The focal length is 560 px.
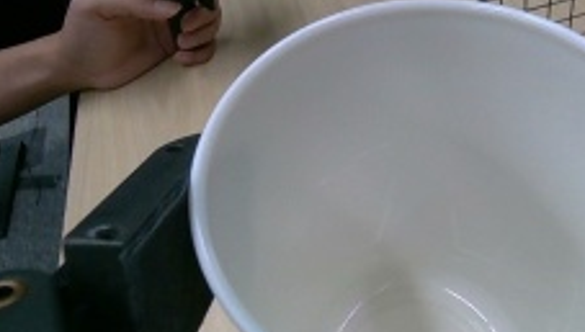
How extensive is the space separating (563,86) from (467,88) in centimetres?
1.5

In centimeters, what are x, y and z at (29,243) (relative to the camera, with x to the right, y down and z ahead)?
(-55.7, 16.2, 131.1)

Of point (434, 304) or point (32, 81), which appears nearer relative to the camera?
point (434, 304)

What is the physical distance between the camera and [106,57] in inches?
17.32

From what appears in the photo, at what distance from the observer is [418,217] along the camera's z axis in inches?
4.64

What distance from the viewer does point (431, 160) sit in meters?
0.10

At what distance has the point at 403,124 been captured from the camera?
9.7 cm

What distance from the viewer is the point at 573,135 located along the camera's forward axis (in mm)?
83

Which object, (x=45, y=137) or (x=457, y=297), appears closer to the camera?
(x=457, y=297)

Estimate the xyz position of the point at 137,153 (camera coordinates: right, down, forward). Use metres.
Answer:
(-0.107, -0.010, 0.415)

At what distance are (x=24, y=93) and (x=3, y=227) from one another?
3.274 ft

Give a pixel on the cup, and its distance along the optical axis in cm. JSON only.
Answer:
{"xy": [447, 240], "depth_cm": 12.1}

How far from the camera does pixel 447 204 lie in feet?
0.37

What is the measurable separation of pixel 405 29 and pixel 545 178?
0.117ft

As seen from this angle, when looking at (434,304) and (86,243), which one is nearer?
(86,243)

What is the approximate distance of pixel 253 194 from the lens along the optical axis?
0.09m

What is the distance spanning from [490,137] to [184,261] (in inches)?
2.12

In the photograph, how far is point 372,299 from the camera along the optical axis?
5.17 inches
